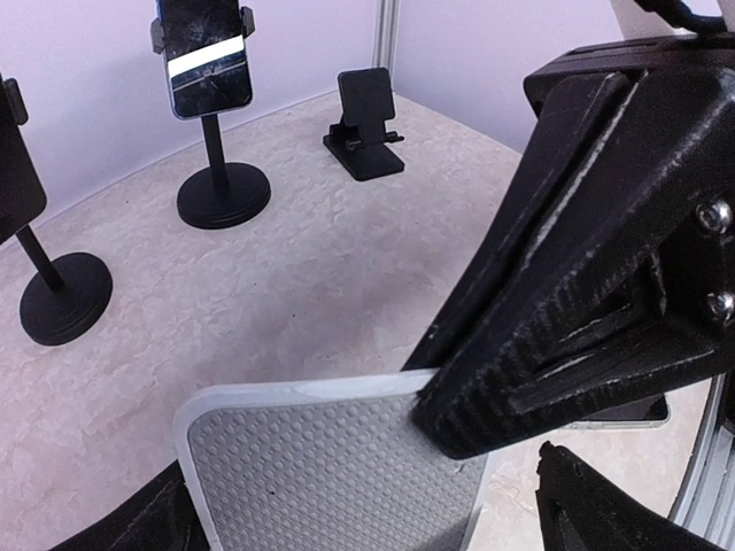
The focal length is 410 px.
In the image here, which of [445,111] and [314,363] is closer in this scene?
[314,363]

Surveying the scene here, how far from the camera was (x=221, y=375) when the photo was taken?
0.303 m

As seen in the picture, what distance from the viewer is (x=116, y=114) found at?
1.439ft

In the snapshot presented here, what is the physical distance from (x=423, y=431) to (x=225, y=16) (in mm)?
348

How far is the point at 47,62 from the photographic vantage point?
32.5cm

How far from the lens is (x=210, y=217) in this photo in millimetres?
408

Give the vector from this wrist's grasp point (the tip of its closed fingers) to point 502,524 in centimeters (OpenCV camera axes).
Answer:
(9.2, 12.1, 14.1)

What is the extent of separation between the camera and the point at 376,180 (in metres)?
0.491

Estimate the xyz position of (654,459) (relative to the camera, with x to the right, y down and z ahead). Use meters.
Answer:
(0.244, 0.157, 0.262)

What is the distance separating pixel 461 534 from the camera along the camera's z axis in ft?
0.285

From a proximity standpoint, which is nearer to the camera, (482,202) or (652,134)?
(652,134)

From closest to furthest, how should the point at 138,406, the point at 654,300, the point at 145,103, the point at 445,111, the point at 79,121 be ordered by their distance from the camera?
1. the point at 654,300
2. the point at 138,406
3. the point at 79,121
4. the point at 145,103
5. the point at 445,111

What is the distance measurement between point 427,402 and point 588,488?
43mm

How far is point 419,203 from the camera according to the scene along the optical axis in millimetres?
464

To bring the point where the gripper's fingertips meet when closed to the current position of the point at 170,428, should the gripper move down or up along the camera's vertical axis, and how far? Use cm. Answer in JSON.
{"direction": "down", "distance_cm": 6.5}

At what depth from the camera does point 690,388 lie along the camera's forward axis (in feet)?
1.008

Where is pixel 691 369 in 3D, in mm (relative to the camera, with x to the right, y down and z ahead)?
(66, 19, 63)

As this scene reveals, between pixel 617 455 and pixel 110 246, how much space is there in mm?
539

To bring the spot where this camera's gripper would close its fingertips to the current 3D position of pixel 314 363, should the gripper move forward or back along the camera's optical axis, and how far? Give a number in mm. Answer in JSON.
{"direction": "forward", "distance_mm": 223}

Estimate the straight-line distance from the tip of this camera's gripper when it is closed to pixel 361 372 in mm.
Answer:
222

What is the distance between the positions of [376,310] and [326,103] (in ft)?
1.425

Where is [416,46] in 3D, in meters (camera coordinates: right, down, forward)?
(0.090, -0.433, 0.679)

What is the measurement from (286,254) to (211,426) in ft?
1.123

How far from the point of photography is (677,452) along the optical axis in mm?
263

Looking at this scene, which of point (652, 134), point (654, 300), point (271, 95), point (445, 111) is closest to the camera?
point (652, 134)

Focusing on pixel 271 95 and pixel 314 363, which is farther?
pixel 271 95

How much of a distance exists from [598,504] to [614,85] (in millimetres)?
83
